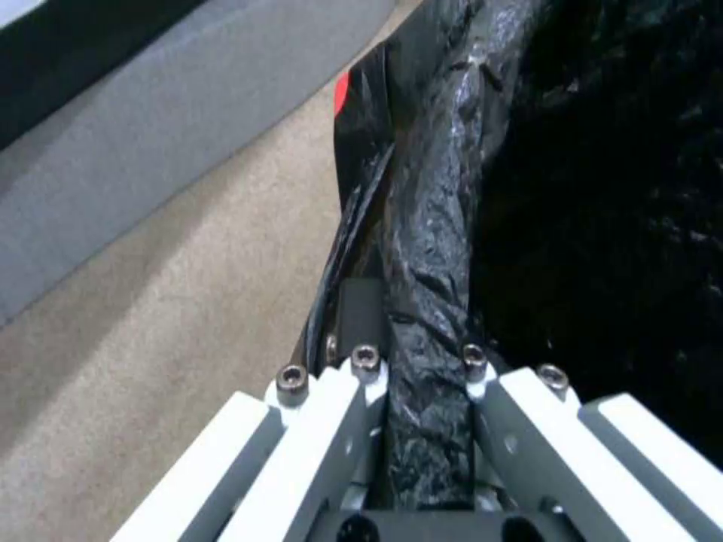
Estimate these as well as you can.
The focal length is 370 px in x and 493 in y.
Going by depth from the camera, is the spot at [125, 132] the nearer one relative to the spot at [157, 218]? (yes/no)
yes
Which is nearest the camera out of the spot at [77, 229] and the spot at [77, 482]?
spot at [77, 482]
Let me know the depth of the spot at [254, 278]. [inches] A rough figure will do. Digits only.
21
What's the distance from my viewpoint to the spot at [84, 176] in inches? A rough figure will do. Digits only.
16
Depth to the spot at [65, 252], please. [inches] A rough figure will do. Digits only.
18
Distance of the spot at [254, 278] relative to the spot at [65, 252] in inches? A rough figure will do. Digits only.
9
